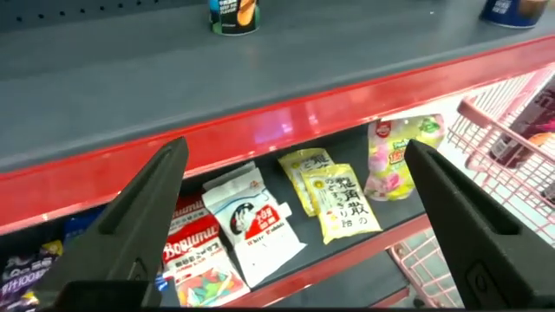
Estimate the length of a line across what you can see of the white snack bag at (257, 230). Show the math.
Actual size ~ 20.9 cm
Endpoints: (230, 181), (278, 267)
Apparent size = sqrt((278 - 230)**2 + (267 - 181)**2) = 98 px
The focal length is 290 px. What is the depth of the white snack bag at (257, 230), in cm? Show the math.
Depth = focal length * actual size / apparent size = 290 * 20.9 / 98 = 61.8 cm
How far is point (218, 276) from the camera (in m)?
0.540
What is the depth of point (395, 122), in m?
0.591
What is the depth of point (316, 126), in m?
0.262
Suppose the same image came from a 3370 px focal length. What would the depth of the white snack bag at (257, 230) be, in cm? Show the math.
Depth = focal length * actual size / apparent size = 3370 * 20.9 / 98 = 718.7 cm
